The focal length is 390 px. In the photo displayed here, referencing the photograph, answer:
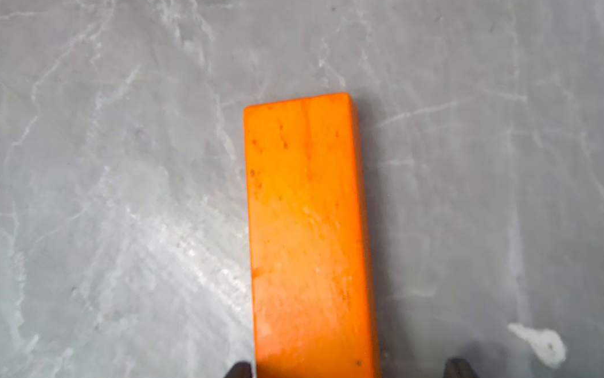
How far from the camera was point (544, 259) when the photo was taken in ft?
0.303

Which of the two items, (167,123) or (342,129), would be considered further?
(167,123)

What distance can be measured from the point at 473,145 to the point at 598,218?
0.035m

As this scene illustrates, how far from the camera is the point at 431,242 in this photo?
0.329 feet

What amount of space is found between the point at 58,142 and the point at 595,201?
0.160 meters

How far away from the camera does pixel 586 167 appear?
9.0 cm

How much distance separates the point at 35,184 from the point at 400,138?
118mm

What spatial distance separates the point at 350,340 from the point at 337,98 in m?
0.054

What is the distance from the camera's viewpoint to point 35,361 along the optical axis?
5.16 inches

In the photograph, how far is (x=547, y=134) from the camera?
0.307 feet

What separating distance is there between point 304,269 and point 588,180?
7.5cm

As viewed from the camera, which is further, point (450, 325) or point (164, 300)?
point (164, 300)

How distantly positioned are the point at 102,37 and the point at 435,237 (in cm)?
12.1

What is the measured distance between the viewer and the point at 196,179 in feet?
0.396

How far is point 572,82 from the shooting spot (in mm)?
92

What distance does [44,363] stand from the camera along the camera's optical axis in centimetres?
13.0

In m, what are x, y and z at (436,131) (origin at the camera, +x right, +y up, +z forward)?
(0.037, 0.015, 0.102)

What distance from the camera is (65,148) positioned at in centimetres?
13.4

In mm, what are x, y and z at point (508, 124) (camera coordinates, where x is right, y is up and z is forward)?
(55, 16, 96)

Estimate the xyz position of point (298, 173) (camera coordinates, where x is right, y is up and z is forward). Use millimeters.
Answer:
(0, 4, 96)

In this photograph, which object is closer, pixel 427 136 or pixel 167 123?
pixel 427 136
